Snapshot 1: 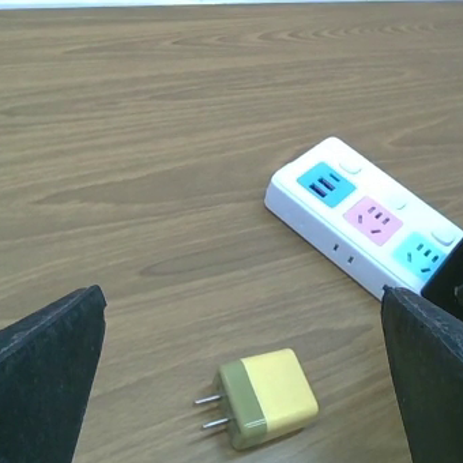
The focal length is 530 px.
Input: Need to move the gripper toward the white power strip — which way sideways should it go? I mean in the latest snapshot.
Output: Right.
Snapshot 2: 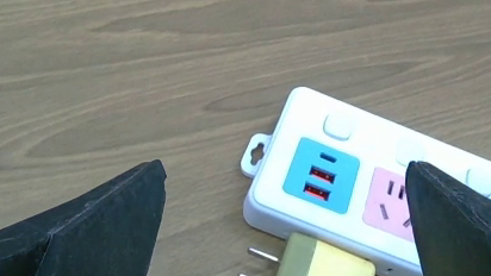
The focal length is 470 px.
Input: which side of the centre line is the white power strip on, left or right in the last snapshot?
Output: Right.
